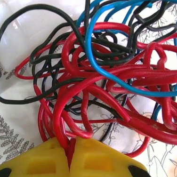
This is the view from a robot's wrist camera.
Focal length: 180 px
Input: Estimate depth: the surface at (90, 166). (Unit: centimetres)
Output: about 7.4 centimetres
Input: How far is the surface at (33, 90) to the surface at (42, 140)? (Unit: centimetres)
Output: about 2.9 centimetres
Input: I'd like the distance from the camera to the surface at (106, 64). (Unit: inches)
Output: about 3.2 inches
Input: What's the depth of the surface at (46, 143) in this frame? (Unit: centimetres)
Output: about 8.2 centimetres
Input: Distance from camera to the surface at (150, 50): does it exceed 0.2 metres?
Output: no
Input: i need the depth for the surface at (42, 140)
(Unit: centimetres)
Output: about 10.3 centimetres
